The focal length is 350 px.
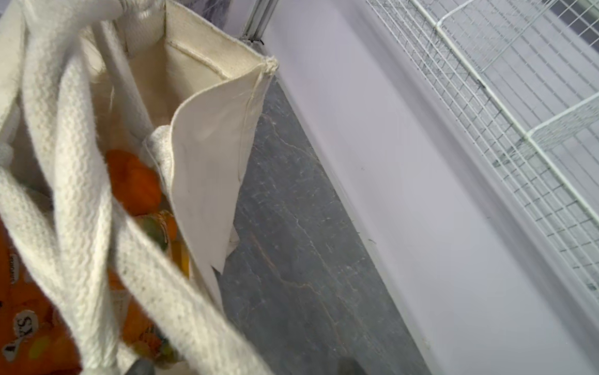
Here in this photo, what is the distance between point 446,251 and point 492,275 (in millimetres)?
59

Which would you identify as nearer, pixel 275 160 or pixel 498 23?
pixel 498 23

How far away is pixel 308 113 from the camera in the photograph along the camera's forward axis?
701 mm

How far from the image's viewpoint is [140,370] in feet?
0.26

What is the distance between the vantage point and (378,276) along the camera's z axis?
568 millimetres

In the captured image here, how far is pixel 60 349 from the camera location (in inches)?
9.45

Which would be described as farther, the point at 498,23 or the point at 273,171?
the point at 273,171

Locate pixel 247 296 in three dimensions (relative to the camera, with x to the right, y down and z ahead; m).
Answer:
(-0.067, 0.128, 0.434)

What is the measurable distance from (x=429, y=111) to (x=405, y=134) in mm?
45

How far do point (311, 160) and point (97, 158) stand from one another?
21.23 inches

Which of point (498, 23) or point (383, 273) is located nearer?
point (498, 23)

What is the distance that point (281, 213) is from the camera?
0.53m

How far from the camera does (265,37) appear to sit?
0.77 meters

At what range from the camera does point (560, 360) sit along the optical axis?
0.45 m

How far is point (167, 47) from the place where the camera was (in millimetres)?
216

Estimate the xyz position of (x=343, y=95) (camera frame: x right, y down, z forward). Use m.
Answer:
(0.073, -0.152, 0.635)

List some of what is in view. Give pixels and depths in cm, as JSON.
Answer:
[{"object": "packets", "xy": [12, 300], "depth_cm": 23.4}]

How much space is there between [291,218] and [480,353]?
11.78 inches
